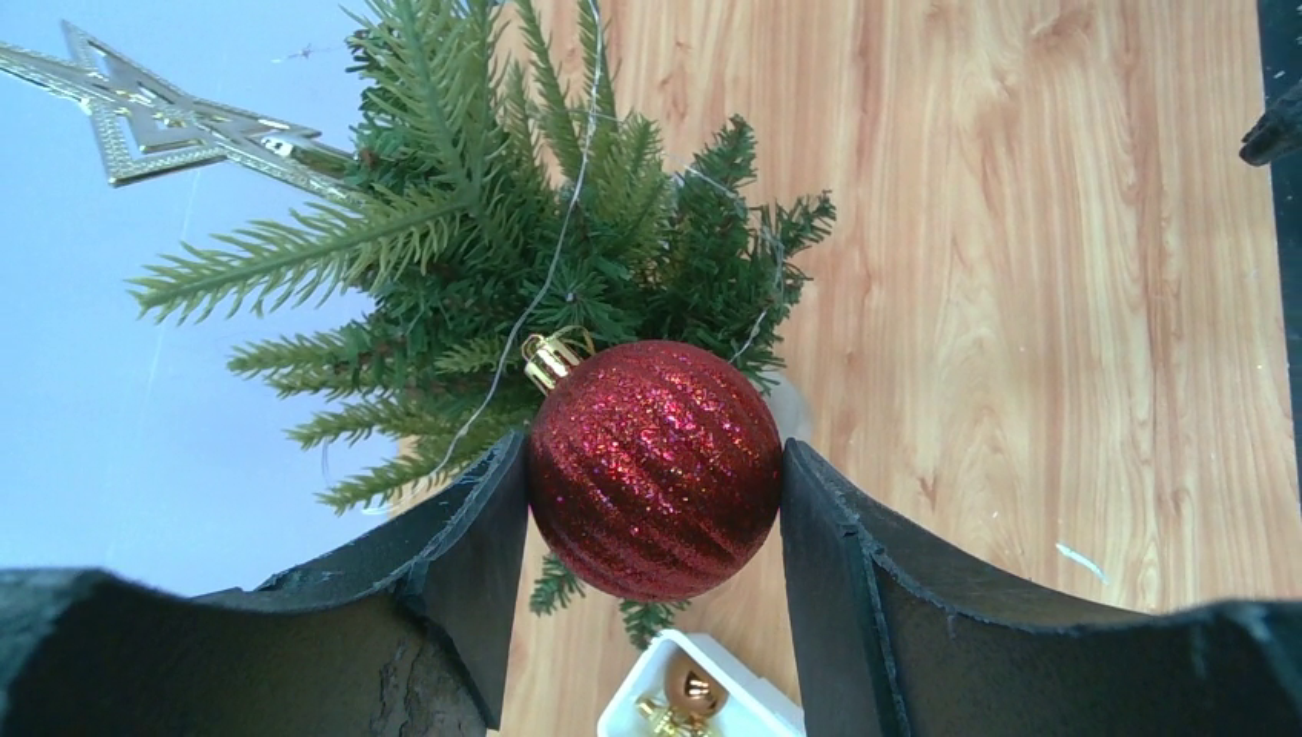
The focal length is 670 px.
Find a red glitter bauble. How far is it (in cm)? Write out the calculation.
Position in the image: (653, 433)
Edges: (654, 341), (654, 601)
Span in pixels = 601 − 341 = 260 px
Actual span ≈ 5.5 cm
Distance from the camera = focal length × actual span / span in pixels = 670 × 5.5 / 260 = 14.2 cm
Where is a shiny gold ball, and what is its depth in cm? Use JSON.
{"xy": [693, 691], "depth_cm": 46.2}
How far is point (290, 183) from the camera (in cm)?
15.2
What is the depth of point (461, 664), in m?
0.088
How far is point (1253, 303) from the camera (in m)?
0.413
